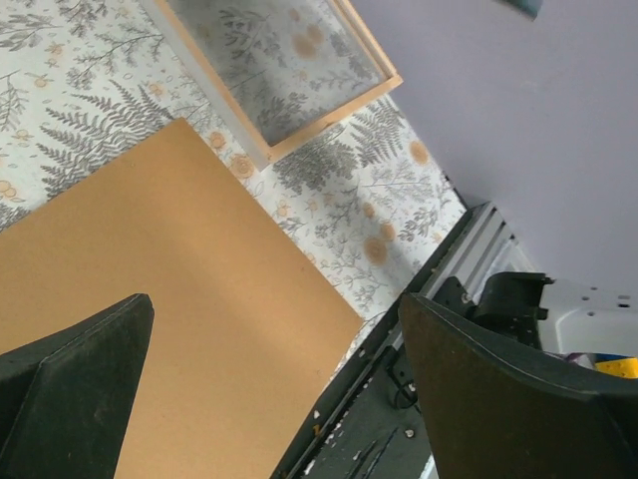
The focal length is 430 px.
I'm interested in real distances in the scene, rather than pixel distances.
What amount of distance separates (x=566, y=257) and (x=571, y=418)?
797 millimetres

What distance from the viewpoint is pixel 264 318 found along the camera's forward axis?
16.78 inches

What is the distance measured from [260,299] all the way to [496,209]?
522mm

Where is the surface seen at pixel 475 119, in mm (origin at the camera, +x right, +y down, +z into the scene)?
(253, -196, 721)

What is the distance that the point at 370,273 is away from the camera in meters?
0.541

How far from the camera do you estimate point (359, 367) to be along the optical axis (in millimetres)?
485

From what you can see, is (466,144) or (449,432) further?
(466,144)

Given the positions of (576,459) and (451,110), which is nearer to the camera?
(576,459)

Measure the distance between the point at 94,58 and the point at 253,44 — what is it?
0.211m

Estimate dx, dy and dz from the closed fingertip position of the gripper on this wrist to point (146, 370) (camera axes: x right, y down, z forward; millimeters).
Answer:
(-129, 88, 195)

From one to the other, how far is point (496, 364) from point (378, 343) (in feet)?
1.442

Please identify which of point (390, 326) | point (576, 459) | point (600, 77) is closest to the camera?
point (576, 459)

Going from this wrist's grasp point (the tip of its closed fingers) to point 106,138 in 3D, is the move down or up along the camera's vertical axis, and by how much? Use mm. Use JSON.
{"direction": "up", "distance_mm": 116}

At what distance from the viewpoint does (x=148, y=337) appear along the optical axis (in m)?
0.137

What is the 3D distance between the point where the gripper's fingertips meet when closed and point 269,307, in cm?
29.1

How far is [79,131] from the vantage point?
37.4 cm

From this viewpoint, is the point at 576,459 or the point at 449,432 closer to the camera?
the point at 576,459

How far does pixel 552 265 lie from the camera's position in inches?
30.89

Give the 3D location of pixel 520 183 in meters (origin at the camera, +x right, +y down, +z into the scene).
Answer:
(0.332, -0.093, 0.737)

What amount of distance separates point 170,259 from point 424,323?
1.014 feet

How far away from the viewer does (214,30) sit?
51.5 centimetres

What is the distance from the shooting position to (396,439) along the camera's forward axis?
18.84 inches

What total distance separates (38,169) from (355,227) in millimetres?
354

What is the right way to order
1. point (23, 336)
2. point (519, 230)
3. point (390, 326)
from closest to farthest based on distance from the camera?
1. point (23, 336)
2. point (390, 326)
3. point (519, 230)

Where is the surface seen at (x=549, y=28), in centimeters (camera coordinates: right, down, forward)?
(31.0, -28.5, 60.4)

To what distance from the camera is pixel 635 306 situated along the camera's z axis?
0.411 m

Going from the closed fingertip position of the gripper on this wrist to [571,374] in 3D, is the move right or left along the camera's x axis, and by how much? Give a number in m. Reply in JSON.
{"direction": "right", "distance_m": 0.059}
